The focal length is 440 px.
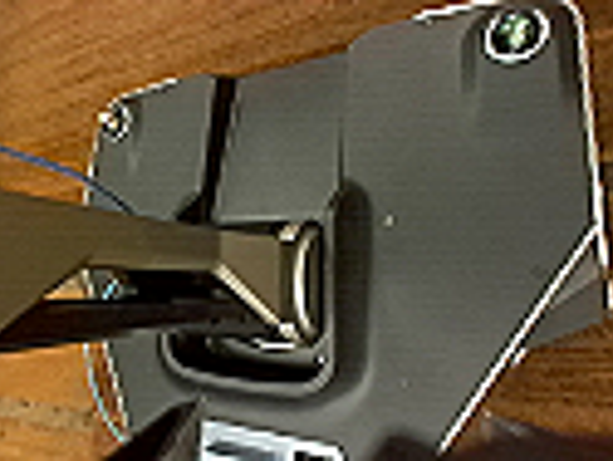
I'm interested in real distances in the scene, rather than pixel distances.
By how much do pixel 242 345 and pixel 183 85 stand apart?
375mm

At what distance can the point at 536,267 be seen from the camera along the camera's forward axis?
0.40 m

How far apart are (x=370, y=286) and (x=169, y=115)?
38.7 centimetres

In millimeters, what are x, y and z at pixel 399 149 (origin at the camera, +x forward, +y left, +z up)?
(470, -96, 84)

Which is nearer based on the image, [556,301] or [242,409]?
[556,301]

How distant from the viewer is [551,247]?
1.310 ft

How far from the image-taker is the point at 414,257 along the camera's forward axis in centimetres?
43.9

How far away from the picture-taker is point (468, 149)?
44.6cm

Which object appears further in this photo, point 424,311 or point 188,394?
point 188,394

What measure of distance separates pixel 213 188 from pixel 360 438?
34.6cm

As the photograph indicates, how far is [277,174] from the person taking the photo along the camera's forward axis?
1.844ft

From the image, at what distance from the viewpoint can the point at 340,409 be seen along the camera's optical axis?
1.415 feet

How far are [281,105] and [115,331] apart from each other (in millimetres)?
420

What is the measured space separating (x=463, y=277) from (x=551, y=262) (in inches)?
2.81

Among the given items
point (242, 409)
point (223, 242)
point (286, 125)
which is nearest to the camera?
point (223, 242)

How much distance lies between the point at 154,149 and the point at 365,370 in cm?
41.7

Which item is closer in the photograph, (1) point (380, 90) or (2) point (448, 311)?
(2) point (448, 311)

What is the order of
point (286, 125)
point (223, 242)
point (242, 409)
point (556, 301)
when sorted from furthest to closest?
1. point (286, 125)
2. point (242, 409)
3. point (556, 301)
4. point (223, 242)

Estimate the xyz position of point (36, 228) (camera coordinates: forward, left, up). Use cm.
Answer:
(19.7, 12.5, 0.1)

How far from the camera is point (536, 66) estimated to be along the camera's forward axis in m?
0.43

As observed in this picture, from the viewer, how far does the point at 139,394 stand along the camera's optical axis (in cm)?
55.6

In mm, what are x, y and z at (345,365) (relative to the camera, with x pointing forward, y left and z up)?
(436, -38, -132)

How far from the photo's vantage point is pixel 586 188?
0.40m
